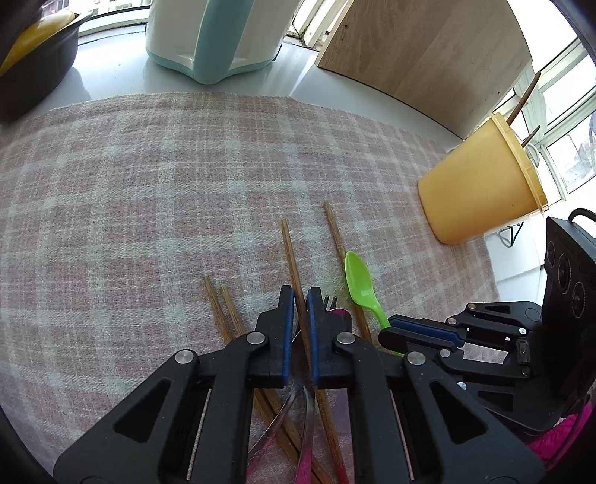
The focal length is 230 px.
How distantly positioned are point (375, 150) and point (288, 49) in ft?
0.751

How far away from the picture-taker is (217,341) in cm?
11.2

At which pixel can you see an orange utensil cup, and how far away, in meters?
(480,185), 0.168 meters

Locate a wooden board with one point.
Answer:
(428, 51)

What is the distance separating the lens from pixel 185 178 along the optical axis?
13.6cm

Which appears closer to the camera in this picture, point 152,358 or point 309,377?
point 152,358

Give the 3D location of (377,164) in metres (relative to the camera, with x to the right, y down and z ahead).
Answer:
(0.086, -0.077, 0.232)

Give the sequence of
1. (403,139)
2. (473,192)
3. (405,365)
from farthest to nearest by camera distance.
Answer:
(403,139), (473,192), (405,365)

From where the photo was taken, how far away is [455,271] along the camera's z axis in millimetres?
232

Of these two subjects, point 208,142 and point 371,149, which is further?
point 371,149

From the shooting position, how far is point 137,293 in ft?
0.332

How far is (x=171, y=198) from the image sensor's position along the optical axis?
12.8 cm

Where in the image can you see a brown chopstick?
(292,260)

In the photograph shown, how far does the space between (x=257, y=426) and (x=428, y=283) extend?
7.70 inches

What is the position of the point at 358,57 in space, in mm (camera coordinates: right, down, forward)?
(95, -284, 278)

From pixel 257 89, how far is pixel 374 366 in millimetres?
249

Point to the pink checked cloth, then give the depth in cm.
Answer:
[148, 185], 12.4 cm

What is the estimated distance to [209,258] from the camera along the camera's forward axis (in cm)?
12.7

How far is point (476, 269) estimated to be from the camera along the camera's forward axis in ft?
0.864

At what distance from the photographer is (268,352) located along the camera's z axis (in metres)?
0.075

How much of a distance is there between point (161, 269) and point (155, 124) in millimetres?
116
